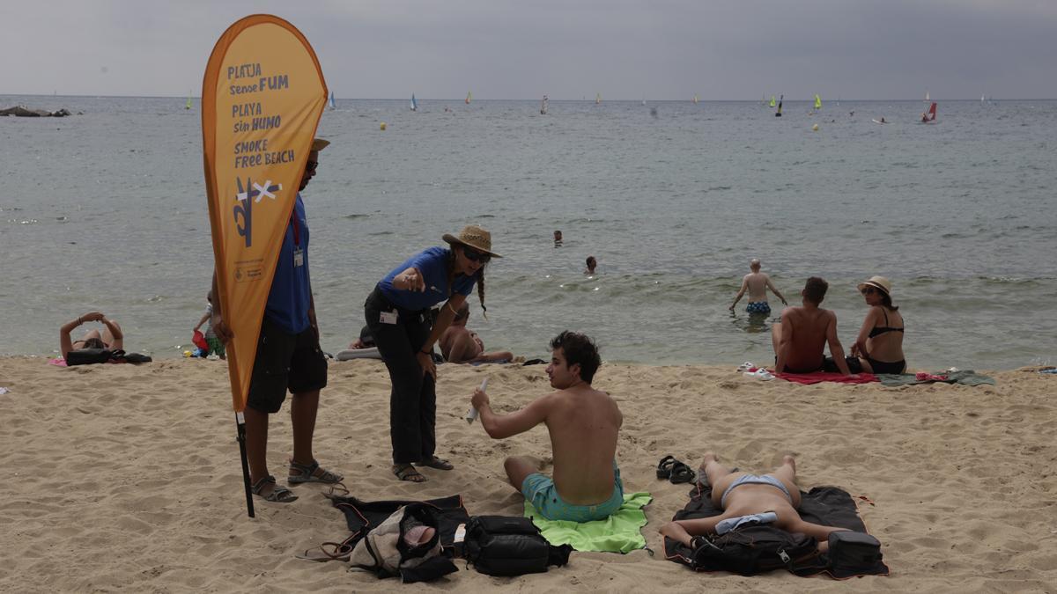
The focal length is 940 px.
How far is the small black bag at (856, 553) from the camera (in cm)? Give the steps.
Edge pixels: (825, 553), (882, 553)
Physical size ~ 26.6 cm
Apparent size = 882 - 825 = 57 px
Depth = focal length * physical size / apparent size = 940 * 26.6 / 57 = 438.7 cm
